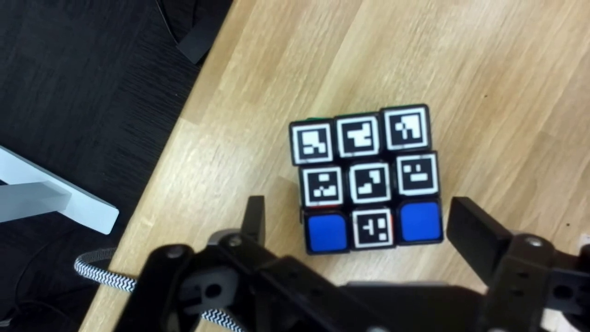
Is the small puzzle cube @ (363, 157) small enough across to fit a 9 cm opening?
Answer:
Yes.
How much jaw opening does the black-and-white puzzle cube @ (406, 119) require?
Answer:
Approximately 1.7 cm.
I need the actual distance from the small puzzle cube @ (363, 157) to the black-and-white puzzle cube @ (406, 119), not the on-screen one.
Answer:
approx 2.2 cm
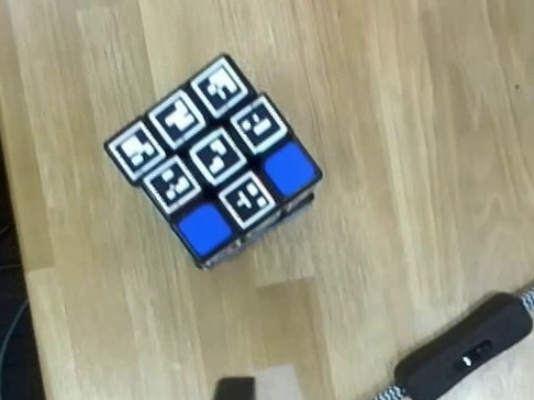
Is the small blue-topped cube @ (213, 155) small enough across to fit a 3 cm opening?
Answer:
No.
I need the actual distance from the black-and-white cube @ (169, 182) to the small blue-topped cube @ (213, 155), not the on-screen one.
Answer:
approx 1.8 cm
